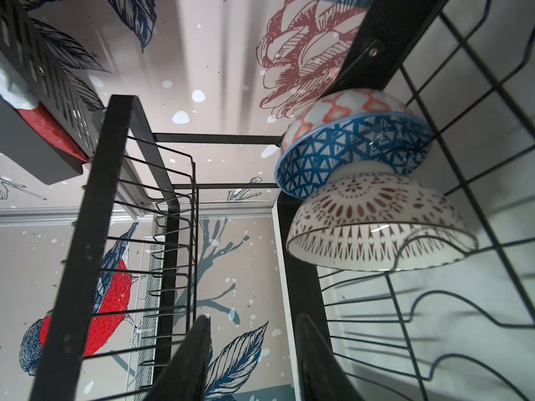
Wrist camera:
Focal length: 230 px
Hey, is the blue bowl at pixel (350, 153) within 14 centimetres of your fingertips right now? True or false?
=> false
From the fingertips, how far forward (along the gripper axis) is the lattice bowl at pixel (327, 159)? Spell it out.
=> seventeen centimetres
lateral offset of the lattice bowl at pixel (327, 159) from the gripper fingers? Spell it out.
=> right eight centimetres
